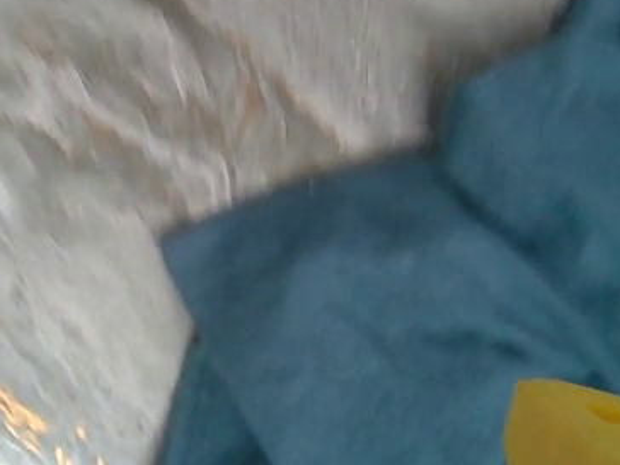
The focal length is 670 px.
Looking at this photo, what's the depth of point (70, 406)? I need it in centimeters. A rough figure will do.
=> 20 cm
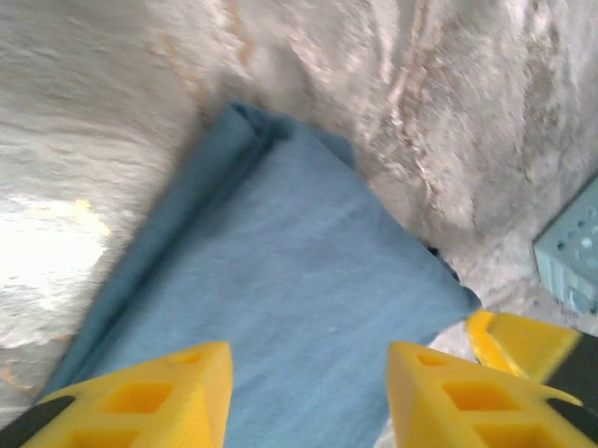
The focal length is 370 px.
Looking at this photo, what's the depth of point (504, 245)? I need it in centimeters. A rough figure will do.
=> 34 cm
